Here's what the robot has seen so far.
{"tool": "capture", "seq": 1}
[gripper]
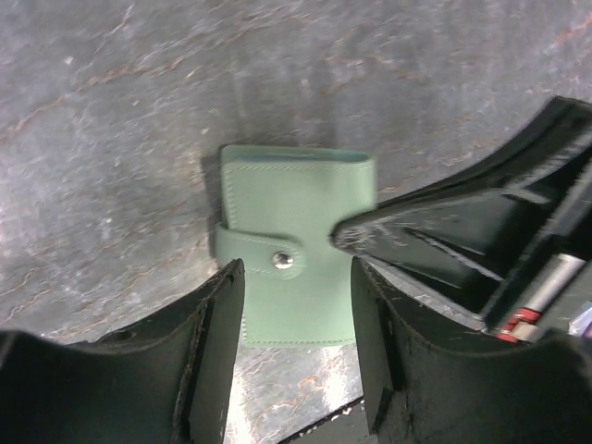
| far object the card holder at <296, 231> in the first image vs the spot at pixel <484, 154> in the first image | spot at pixel <484, 154> in the first image |
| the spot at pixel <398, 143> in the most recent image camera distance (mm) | 256 |
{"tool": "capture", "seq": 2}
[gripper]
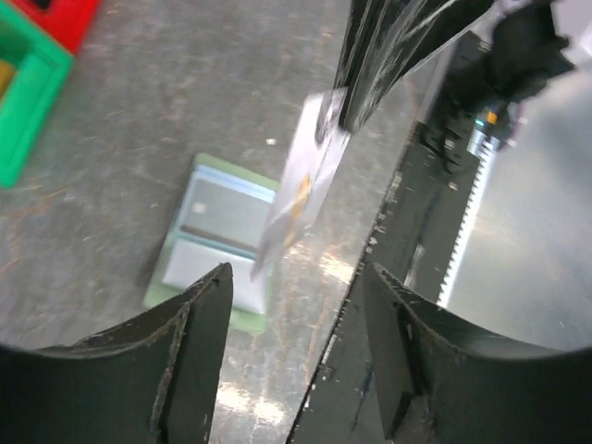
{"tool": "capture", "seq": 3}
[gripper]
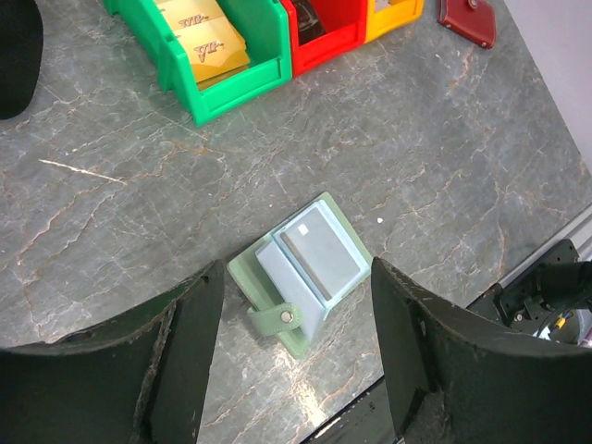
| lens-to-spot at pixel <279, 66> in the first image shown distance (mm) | 199 |
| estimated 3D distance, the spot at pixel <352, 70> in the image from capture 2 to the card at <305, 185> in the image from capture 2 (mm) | 46 |
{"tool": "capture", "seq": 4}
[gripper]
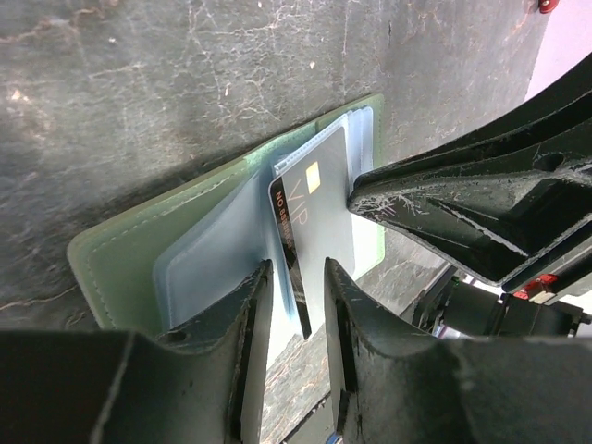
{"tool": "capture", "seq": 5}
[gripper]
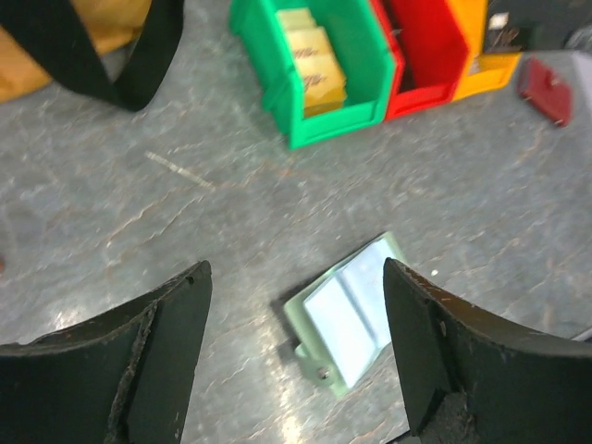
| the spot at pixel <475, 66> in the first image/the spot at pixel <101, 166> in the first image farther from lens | spot at pixel <475, 66> in the first image |
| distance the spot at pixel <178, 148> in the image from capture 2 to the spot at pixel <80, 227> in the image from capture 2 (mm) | 112 |
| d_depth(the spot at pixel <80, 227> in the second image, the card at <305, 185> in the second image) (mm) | 165 |
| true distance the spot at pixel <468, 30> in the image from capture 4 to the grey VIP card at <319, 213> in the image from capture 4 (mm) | 213 |
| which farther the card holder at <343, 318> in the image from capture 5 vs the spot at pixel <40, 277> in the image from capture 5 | card holder at <343, 318> in the image from capture 5 |
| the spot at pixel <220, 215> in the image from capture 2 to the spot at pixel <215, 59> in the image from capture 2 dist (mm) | 167 |
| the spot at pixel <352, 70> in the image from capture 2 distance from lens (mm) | 130 |
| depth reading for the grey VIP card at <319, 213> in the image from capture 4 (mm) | 166 |
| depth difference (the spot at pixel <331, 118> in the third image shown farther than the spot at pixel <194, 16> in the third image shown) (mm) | 69 |
